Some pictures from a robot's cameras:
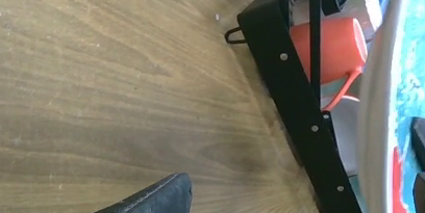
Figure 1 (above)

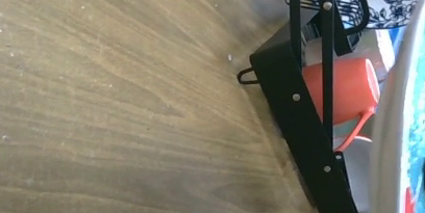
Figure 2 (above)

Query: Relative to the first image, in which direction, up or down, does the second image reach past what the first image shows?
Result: Up
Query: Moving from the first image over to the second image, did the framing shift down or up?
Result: Up
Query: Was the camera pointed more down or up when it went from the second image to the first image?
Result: Down
